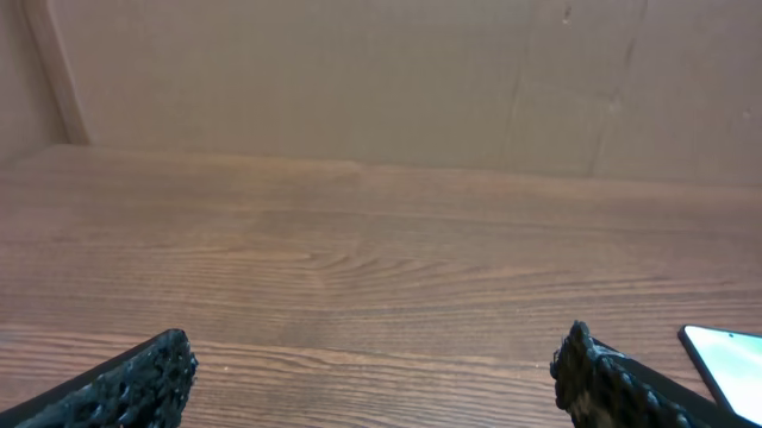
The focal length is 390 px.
the phone located at x=723, y=351 left or right of hand - Right
gripper-frame up/down to the phone located at x=723, y=351 - Down by 16.0 cm
the phone located at x=723, y=351 depth (from camera) - 30.4 cm
